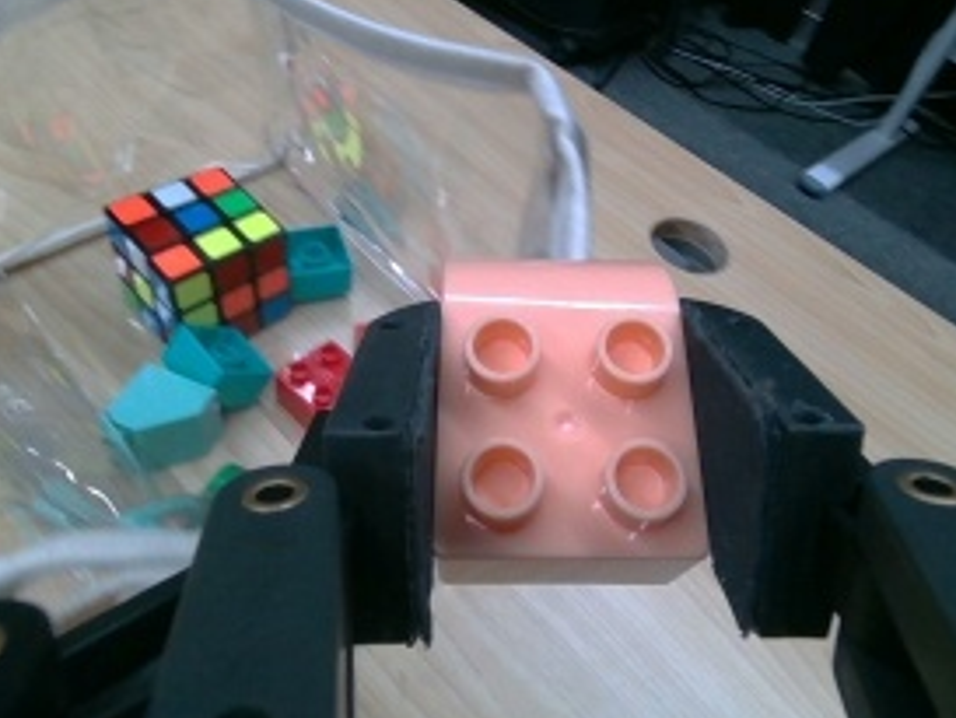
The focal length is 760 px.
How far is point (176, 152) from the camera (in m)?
0.44
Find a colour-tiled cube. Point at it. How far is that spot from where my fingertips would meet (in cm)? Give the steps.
Where the fingertips would meet: at (556, 353), depth ≈ 11.2 cm
Colour-tiled cube: at (194, 232), depth ≈ 32.0 cm
Ahead = object depth - fingertip depth = 32.0 - 11.2 = 20.8 cm
Right of the fingertips ≈ -13.6 cm
Down from the fingertips ≈ -3.8 cm
Total distance = sqrt(ahead^2 + right^2 + down^2) = sqrt(20.8^2 + (-13.6)^2 + (-3.8)^2) = 25.1 cm
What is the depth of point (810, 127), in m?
1.89
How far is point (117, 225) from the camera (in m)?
0.32
